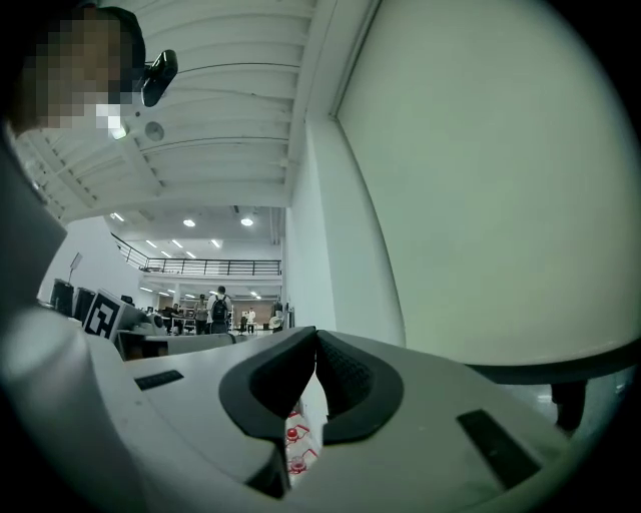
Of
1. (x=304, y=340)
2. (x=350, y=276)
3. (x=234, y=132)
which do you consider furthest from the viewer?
(x=234, y=132)

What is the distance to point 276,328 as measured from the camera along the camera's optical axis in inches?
58.93

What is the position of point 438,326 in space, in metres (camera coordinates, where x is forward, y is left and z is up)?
(0.282, -0.281, -0.162)

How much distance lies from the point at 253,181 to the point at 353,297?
6.067 ft

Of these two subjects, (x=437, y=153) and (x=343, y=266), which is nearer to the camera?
(x=437, y=153)

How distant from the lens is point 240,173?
1.52 meters

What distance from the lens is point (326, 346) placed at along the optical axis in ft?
0.30

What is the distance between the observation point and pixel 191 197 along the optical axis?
147.3 cm

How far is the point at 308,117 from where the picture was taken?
0.81m

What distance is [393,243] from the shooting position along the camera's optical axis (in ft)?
1.48

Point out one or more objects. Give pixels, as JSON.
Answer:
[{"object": "blind", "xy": [481, 180]}]

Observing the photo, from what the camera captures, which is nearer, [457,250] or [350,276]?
[457,250]

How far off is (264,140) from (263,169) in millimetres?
364

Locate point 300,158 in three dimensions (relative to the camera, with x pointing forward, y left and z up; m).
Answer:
(1.216, 0.153, 0.878)

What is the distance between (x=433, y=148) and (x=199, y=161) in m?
2.00

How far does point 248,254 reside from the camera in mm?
4261

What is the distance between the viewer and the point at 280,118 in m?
1.03

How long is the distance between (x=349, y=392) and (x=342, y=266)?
0.39 metres
